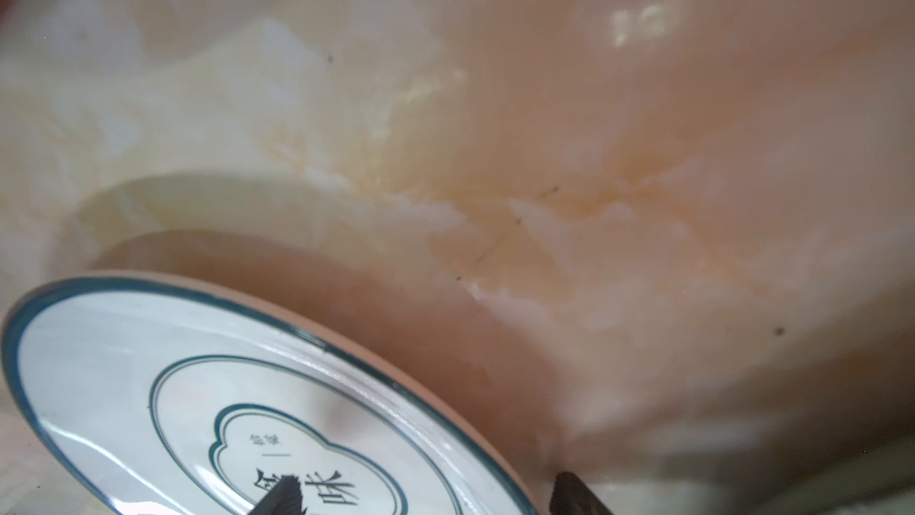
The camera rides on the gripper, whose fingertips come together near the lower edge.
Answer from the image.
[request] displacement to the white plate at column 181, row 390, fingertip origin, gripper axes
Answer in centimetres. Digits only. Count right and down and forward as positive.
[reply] (-7.5, -1.4, 2.3)
